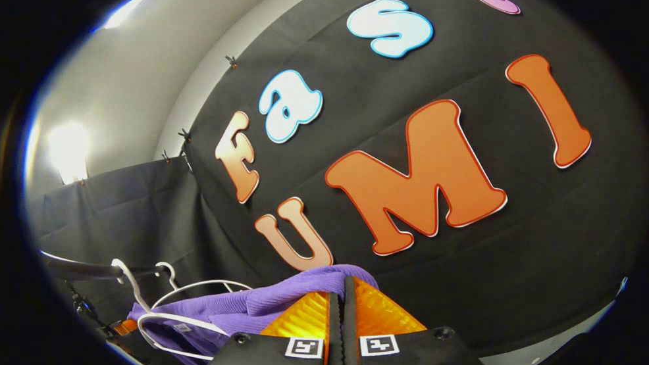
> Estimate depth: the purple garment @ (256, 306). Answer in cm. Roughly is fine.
Depth: 13cm.
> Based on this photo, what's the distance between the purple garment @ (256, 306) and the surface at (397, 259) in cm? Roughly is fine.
Roughly 47cm.
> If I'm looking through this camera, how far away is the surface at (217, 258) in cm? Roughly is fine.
The camera is 93cm from the surface at (217, 258).
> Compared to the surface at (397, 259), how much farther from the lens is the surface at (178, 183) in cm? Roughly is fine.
The surface at (178, 183) sits 44cm further back.
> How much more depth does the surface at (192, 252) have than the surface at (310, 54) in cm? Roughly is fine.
The surface at (192, 252) is farther by 31cm.
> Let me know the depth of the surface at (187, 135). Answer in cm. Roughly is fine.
I'd estimate 101cm.
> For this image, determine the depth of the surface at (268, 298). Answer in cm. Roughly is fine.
Around 13cm.
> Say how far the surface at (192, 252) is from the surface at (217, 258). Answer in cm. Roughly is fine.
My estimate is 14cm.
